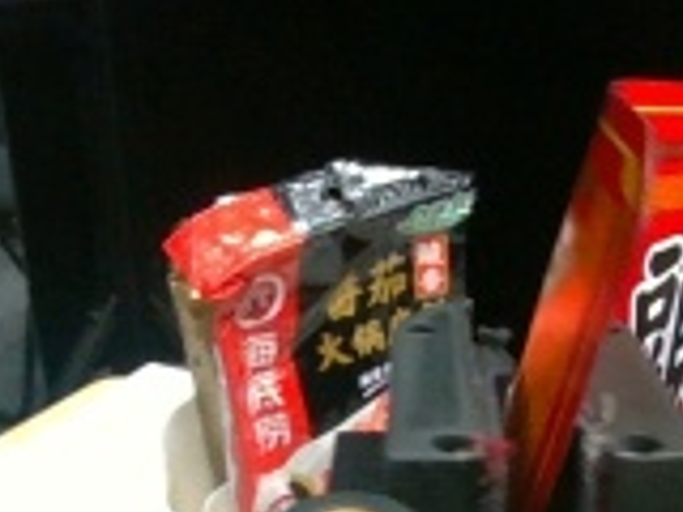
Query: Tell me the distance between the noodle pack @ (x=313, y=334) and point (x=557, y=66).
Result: 77.0 cm.
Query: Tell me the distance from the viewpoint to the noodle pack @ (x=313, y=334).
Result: 42.7 cm.
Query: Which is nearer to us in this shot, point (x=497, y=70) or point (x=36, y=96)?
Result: Point (x=497, y=70).
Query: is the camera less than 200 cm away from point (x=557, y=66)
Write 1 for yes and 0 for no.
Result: 1
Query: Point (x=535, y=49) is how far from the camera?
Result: 111.1 cm.
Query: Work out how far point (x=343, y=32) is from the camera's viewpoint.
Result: 123.5 cm.
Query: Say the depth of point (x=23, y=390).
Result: 191.7 cm.
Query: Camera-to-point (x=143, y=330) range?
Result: 156.6 cm.
